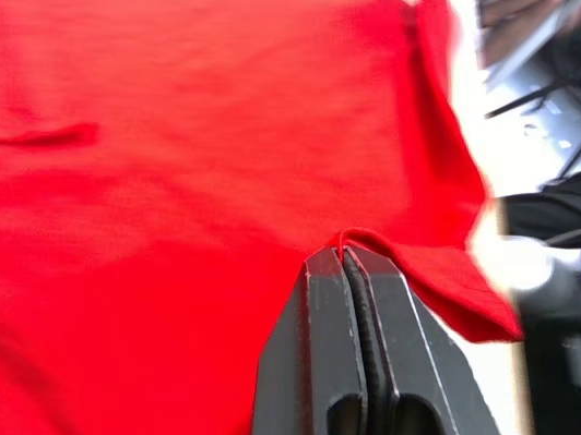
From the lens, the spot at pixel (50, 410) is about 107 mm away.
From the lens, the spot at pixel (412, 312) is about 68 mm away.
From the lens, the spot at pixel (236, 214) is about 144 mm away.
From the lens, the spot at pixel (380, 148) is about 206 mm away.
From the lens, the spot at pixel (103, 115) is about 161 mm away.
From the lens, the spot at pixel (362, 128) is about 210 mm away.
